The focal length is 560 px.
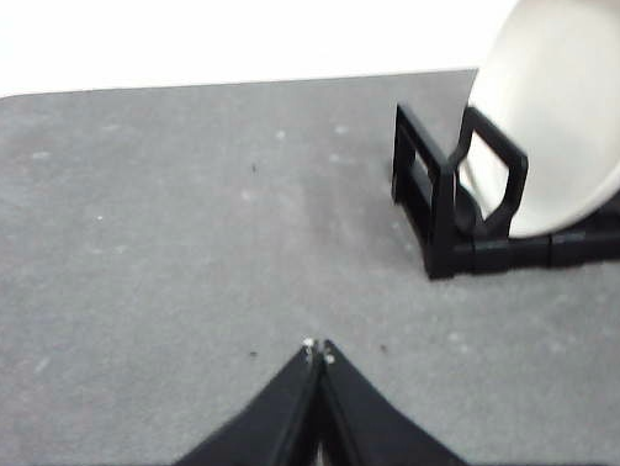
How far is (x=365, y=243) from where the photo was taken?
40.6 cm

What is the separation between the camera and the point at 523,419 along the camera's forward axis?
0.266 meters

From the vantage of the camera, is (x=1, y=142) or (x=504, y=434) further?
(x=1, y=142)

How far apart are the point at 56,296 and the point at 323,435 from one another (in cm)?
29.8

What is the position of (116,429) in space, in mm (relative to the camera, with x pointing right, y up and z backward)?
(-92, -94, -268)

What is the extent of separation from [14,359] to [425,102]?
1.688 ft

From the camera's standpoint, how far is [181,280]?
1.220ft

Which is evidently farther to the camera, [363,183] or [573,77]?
[363,183]

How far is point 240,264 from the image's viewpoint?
386 millimetres

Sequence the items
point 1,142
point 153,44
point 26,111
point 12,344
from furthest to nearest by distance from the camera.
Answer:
point 153,44 > point 26,111 > point 1,142 > point 12,344

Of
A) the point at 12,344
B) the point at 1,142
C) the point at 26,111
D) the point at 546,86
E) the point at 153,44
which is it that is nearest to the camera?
the point at 12,344

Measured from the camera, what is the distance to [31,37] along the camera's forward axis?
0.719 meters

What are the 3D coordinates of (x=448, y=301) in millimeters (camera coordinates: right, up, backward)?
(86, -43, -347)

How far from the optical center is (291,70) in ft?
2.542

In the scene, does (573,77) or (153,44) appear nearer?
(573,77)

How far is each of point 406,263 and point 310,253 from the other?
0.068m

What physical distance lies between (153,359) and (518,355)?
20.0 centimetres

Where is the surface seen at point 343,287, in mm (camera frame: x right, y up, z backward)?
(22, -36, -360)

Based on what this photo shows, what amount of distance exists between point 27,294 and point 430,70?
2.021ft

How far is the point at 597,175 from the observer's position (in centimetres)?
33.3

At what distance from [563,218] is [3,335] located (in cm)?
33.7

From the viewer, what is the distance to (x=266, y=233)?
420 mm

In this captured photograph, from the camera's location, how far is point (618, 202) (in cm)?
40.8
